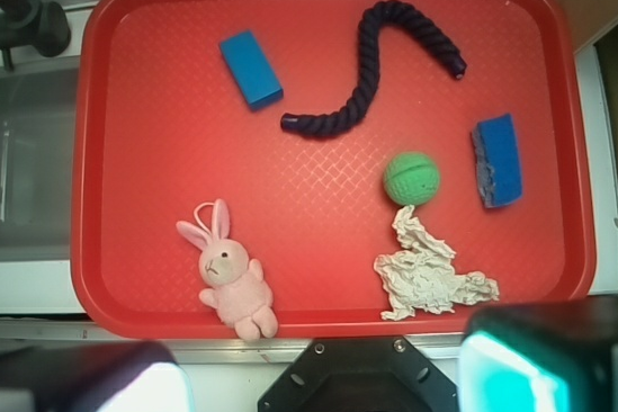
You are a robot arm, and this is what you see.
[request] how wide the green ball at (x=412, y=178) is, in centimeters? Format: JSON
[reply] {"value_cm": 4.1}
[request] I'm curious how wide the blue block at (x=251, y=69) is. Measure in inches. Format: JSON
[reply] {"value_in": 1.1}
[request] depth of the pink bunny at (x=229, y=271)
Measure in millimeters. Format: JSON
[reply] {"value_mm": 250}
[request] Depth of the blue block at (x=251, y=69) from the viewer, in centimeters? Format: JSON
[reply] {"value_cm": 28.5}
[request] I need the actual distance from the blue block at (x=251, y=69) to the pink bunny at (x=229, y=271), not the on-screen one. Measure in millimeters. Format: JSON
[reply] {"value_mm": 157}
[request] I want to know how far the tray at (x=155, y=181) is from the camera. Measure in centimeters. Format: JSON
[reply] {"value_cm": 28.6}
